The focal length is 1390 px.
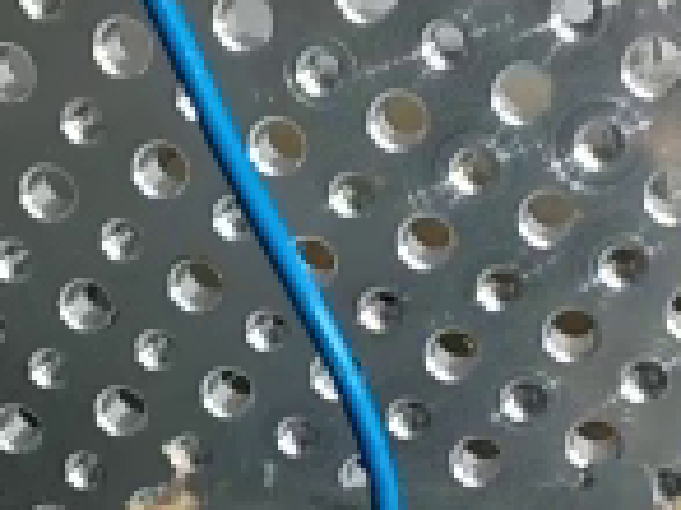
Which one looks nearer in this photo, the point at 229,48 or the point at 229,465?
the point at 229,48

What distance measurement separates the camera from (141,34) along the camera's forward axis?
0.225 meters

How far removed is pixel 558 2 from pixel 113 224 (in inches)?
3.20

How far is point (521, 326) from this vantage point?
0.746 feet

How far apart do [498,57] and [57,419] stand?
10.0 cm

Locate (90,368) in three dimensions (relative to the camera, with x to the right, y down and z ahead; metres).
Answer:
(-0.043, 0.020, 0.244)

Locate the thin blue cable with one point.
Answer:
(215, 122)

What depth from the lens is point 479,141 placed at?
0.219 metres

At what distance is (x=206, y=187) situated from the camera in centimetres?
22.9

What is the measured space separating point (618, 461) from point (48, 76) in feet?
0.371

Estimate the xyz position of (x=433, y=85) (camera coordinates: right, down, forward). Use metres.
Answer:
(0.014, -0.026, 0.218)

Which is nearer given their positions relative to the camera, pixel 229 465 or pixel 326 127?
pixel 326 127

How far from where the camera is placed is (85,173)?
0.232 meters

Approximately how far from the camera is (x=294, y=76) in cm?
22.1

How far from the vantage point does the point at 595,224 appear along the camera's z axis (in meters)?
0.220

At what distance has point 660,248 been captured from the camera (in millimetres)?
219

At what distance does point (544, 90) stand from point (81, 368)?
0.093 meters
